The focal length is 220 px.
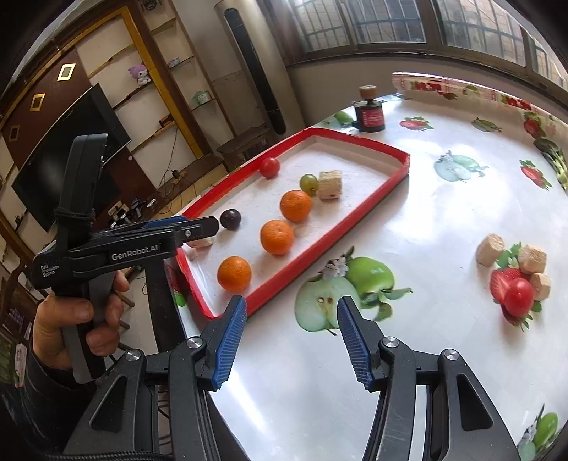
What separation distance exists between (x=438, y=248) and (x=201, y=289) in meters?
0.250

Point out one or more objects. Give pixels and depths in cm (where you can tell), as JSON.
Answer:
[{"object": "small tomato", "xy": [519, 292]}, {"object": "dark jar", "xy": [370, 112], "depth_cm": 33.3}]

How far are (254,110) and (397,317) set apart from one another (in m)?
2.201

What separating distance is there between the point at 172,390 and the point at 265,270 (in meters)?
0.175

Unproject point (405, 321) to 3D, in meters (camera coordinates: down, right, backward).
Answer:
(0.062, 0.092, -0.149)

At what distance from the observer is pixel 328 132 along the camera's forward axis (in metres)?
0.333

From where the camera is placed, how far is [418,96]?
0.411 metres

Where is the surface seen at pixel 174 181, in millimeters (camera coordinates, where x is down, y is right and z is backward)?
(-574, -1055, -1736)

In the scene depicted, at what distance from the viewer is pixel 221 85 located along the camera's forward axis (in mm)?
1532

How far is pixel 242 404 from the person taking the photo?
14.1 cm

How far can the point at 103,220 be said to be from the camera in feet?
4.933

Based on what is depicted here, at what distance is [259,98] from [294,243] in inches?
74.81

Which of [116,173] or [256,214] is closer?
[256,214]

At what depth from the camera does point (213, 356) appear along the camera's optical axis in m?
0.071

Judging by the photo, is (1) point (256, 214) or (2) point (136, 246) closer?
(2) point (136, 246)

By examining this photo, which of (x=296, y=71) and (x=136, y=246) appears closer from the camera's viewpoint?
(x=136, y=246)

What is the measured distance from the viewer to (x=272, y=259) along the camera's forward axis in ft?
0.752

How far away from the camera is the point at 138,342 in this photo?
1.141m
